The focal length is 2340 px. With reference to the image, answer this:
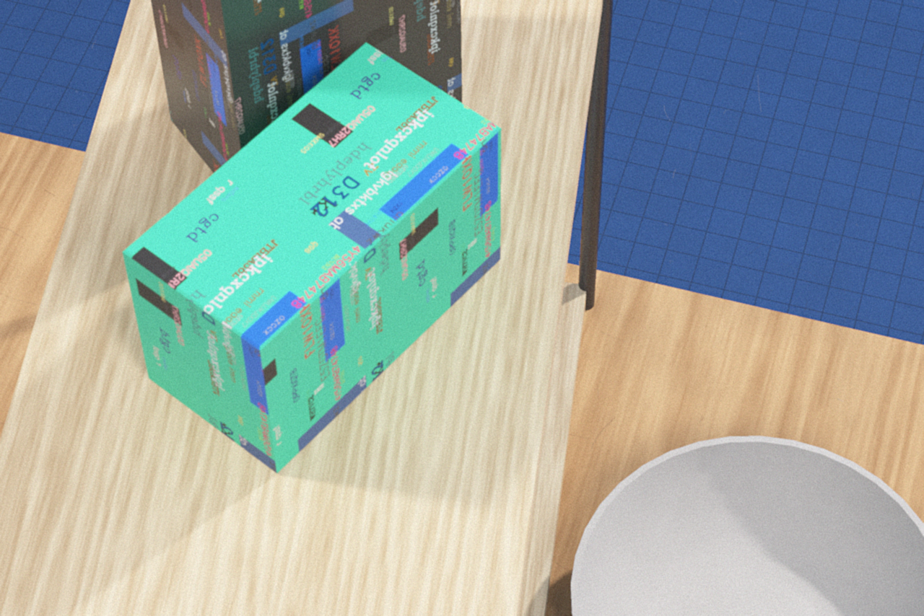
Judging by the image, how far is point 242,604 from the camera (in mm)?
781

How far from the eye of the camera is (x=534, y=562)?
103.4 centimetres

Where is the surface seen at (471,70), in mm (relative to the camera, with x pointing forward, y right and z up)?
(920, 4, 93)

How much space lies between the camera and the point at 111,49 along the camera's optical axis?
7.646 ft

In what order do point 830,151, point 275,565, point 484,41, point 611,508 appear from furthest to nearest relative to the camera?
point 830,151
point 611,508
point 484,41
point 275,565

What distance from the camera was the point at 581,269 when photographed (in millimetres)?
1109

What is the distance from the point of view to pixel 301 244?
0.774 meters

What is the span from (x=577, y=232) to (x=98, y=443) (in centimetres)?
139.5

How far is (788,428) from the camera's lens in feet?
3.584

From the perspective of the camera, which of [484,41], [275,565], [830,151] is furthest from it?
[830,151]

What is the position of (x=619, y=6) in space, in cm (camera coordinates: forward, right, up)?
(235.8, 15.8, 30.3)

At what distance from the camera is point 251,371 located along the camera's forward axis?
766mm

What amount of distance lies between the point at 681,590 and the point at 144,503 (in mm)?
316

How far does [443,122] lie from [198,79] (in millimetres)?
101

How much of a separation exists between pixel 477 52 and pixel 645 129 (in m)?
1.350

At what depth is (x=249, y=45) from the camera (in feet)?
2.645

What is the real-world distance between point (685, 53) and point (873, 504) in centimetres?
134.1

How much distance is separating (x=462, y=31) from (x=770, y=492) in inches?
10.26

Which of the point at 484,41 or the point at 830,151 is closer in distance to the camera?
the point at 484,41

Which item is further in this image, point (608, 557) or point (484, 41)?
point (608, 557)

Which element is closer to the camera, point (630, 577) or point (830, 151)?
point (630, 577)

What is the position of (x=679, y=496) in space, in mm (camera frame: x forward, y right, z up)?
(1038, 96, -84)

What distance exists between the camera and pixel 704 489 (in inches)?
40.98
